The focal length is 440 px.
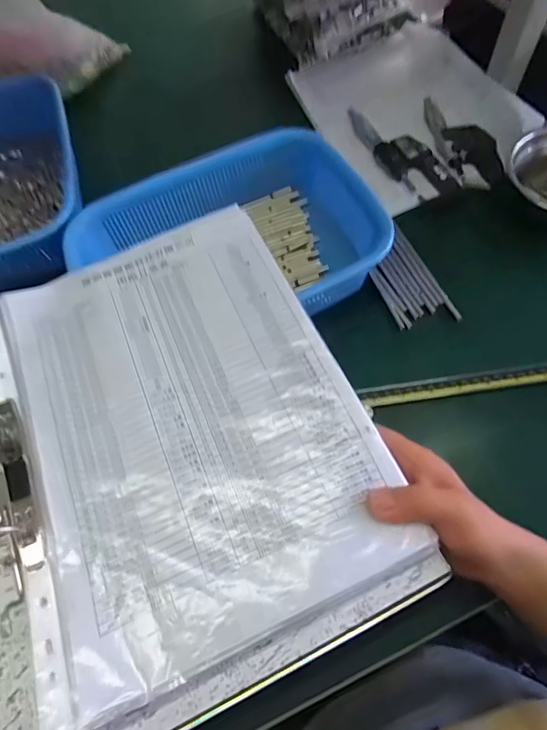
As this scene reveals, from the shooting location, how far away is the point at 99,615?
24.9cm

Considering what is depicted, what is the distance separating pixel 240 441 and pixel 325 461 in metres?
0.06

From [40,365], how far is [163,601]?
193 millimetres

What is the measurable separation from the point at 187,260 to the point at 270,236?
0.462ft

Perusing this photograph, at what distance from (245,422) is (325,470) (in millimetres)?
62

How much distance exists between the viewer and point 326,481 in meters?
0.28

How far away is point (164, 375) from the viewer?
0.32 meters

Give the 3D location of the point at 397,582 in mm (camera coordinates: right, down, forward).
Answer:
(77, 135, 271)

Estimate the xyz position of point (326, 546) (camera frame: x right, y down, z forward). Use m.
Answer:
(0.032, 0.107, 0.258)

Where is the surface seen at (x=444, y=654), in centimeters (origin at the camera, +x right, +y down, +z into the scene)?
(14.9, 25.2, 38.1)

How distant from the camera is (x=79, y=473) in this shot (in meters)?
0.29

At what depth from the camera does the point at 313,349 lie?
31.6 centimetres

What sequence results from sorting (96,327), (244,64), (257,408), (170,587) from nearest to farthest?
(170,587) → (257,408) → (96,327) → (244,64)

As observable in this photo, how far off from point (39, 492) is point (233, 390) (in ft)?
0.46

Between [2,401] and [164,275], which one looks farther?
[164,275]

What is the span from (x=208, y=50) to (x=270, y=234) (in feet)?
1.39

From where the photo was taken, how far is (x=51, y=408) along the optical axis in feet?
1.02

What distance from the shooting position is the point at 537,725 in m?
0.21

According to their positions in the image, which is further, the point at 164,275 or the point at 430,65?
the point at 430,65

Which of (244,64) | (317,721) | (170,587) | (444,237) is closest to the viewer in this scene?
(170,587)

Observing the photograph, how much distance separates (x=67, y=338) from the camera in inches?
13.26

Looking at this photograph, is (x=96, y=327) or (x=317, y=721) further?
(x=317, y=721)

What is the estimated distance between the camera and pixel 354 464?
0.920ft
